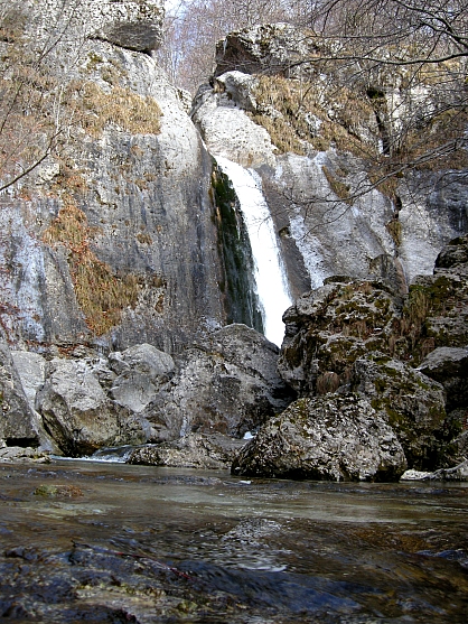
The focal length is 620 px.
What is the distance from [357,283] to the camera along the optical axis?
34.9 ft

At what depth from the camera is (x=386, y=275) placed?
16.6 metres

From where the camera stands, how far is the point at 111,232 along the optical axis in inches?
669

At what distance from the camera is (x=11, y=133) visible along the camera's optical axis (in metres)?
16.6

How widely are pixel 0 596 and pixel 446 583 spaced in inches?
55.7

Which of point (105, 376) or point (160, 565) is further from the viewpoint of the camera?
point (105, 376)

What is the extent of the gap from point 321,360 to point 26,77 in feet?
43.1

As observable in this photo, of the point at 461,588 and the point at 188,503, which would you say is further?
the point at 188,503

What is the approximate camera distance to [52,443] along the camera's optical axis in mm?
10693

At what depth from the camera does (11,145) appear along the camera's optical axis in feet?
52.3

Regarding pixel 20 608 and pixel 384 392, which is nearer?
pixel 20 608

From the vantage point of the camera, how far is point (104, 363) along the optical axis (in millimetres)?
13766

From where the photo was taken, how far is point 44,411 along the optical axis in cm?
1100

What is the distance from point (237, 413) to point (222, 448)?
2.41 meters

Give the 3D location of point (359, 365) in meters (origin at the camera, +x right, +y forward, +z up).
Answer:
(1.63, 8.06, -0.70)

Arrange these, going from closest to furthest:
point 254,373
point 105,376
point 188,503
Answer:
point 188,503 < point 254,373 < point 105,376

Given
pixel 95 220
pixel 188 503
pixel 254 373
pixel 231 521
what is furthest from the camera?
pixel 95 220

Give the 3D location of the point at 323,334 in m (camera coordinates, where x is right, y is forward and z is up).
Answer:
(1.42, 9.91, -0.36)

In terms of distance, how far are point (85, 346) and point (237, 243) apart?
18.2ft

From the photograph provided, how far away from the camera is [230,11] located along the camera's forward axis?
32.8 metres

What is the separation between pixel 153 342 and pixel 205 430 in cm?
627

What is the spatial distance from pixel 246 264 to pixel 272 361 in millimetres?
6973

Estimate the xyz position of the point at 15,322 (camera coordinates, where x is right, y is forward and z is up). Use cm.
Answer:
(-506, 1446, -23)
